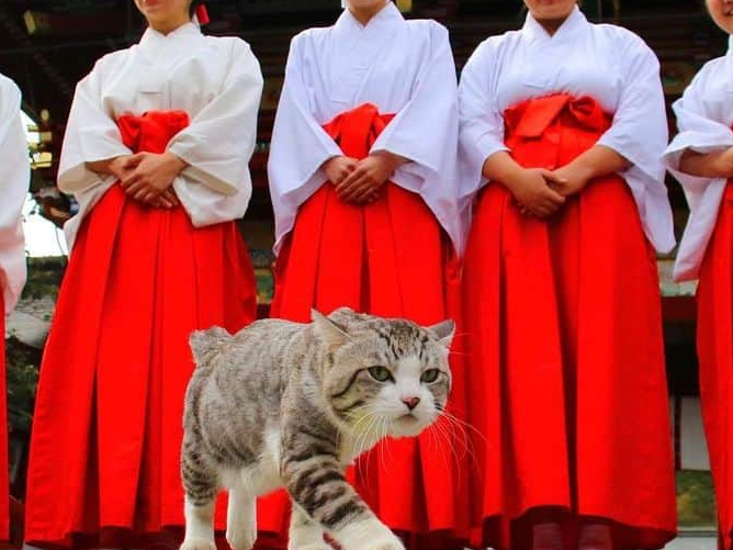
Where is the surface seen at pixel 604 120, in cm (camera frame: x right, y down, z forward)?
(84, -54, 464)

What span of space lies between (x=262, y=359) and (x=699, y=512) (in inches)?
268

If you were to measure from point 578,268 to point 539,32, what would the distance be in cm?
93

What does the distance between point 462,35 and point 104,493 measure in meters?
5.86

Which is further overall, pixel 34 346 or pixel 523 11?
pixel 34 346

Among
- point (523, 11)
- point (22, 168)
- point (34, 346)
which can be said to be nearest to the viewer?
point (22, 168)

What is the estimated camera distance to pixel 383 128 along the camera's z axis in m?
4.62

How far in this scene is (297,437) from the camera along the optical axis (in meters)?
2.95

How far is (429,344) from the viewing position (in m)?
2.95

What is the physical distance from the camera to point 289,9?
9.76 m

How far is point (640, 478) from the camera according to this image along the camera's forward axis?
4.27m

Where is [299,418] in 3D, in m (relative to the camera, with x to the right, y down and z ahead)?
(-0.15, 0.32, 2.96)

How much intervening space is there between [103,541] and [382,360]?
208 centimetres

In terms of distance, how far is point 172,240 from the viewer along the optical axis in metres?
4.76

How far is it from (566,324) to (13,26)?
655 centimetres

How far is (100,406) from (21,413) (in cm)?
737

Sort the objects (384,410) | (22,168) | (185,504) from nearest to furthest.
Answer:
(384,410) → (185,504) → (22,168)

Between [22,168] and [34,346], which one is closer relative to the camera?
[22,168]

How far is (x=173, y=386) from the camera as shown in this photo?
461cm

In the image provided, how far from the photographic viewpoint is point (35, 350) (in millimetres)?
12151

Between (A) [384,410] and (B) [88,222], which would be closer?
(A) [384,410]

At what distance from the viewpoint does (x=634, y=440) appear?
430cm

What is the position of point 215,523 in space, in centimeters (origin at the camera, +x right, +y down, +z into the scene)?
(-49, 81, 430)
